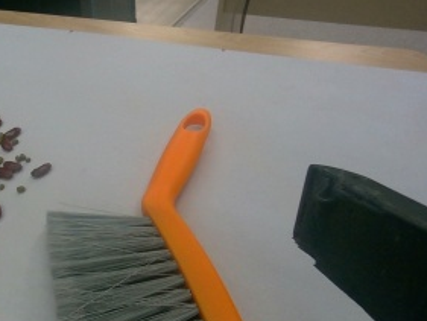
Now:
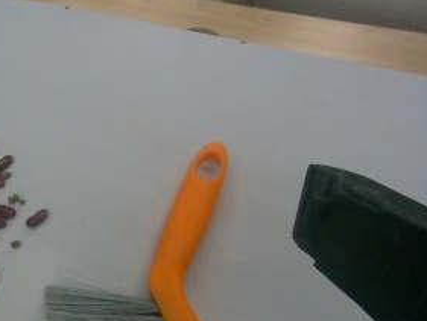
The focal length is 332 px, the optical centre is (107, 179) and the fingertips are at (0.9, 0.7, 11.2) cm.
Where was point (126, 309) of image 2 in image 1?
[123, 225]
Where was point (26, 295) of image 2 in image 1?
[30, 227]
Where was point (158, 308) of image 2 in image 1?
[152, 220]
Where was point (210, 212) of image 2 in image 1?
[197, 154]
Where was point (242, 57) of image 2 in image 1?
[223, 60]
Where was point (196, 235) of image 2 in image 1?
[186, 169]
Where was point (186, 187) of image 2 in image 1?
[175, 137]
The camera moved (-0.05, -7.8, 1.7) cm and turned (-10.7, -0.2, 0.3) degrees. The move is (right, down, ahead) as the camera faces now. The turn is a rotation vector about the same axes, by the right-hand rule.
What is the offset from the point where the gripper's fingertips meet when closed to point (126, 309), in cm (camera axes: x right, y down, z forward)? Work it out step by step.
Match in image 1: (123, 225)
Lens distortion: small
Corrected for the turn = (123, 225) rotated by (10.7, 0.2, -0.3) degrees = (124, 163)
Shift in y = 163 − 309 = -146 px
Pixels from centre = 163 − 179 = -16 px
Depth = (focal length × move down − pixels from centre × move ahead) / shift = (332 × (-7.8) − (-16) × 1.7) / (-146) = (-2589.6 − (-27.2)) / (-146) = -2562.4 / (-146) = 17.6 cm
Right of the camera = (x − centre x) × depth / focal length = (126 − 107) × 17.6 / 332 = 1.0 cm
Down from the camera = (y − centre y) × depth / focal length = (309 − 179) × 17.6 / 332 = 6.9 cm
Offset = (right, down, depth) − fingertips = (1.0, 6.9, 17.6) − (0.9, 0.7, 11.2) = (0.1, 6.2, 6.4) cm
Is that point where the fingertips would close? no
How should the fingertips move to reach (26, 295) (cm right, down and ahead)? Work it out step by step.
Match in image 1: (30, 227)
Lens distortion: small
Corrected for the turn = (30, 227) rotated by (10.7, 0.2, -0.3) degrees = (32, 165)
Shift in y = 165 − 295 = -130 px
Pixels from centre = 165 − 179 = -14 px
Depth = (focal length × move down − pixels from centre × move ahead) / shift = (332 × (-7.8) − (-14) × 1.7) / (-130) = (-2589.6 − (-23.8)) / (-130) = -2565.8 / (-130) = 19.7 cm
Right of the camera = (x − centre x) × depth / focal length = (26 − 107) × 19.7 / 332 = -4.8 cm
Down from the camera = (y − centre y) × depth / focal length = (295 − 179) × 19.7 / 332 = 6.9 cm
Offset = (right, down, depth) − fingertips = (-4.8, 6.9, 19.7) − (0.9, 0.7, 11.2) = (-5.7, 6.2, 8.5) cm
Is that point where the fingertips would close? no
